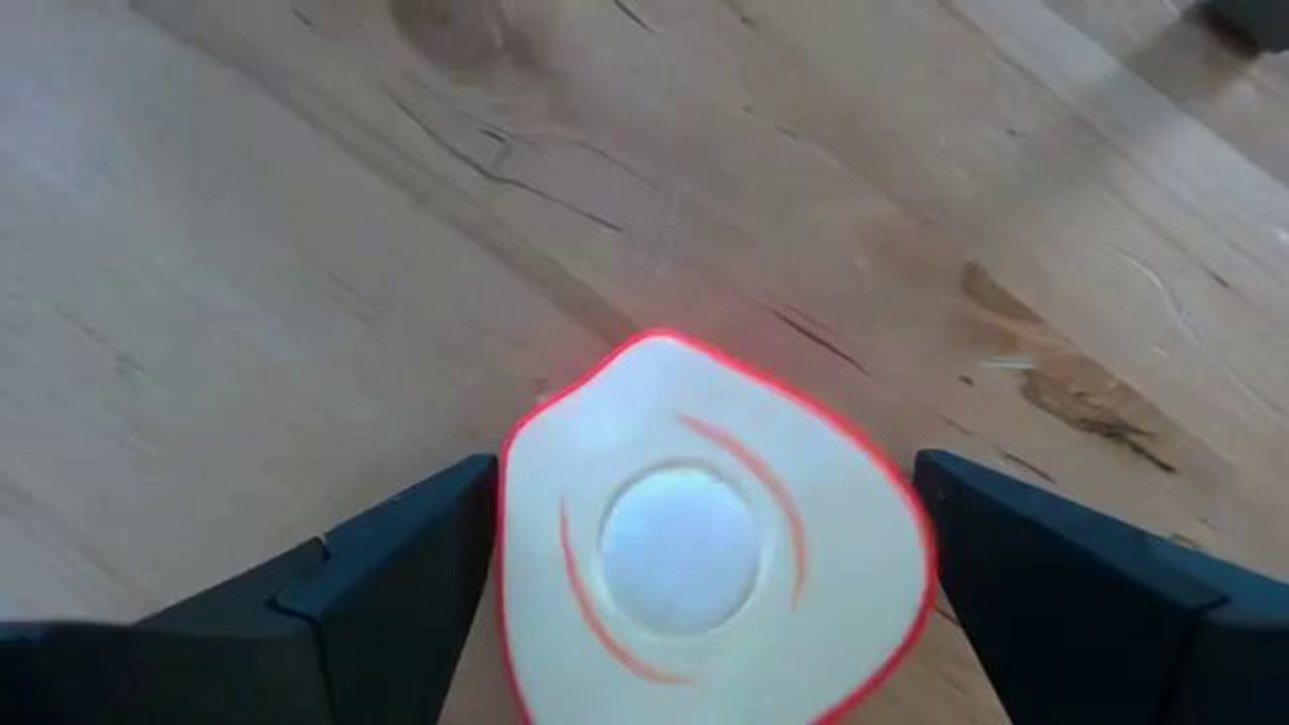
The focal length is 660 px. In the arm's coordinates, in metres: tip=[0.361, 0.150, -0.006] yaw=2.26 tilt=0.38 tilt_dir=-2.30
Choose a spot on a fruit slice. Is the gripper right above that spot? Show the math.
Fruit slice: at (718, 552)
Spot straight below the gripper: (720, 473)
Offset right in the picture ≈ 0.000 m
Offset up in the picture ≈ -0.010 m
Picture right, in the arm's axes = (cos(yaw), sin(yaw)) = (cos(2.26), sin(2.26)) = (-0.636, 0.772)
Picture up, in the arm's axes = (-sin(yaw), cos(yaw)) = (-0.772, -0.636)
Move = offset right × picture right + offset up × picture up = 0.000 × (-0.636, 0.772) + (-0.010) × (-0.772, -0.636) = (0.008, 0.006) m
Goal = tip + move = (0.361, 0.150) + (0.008, 0.006) = (0.369, 0.156) m
Distance to move = √(0.008² + 0.006²) = 0.010 m
Lined up (within 0.02 m)? 0.010 < 0.02, so yes
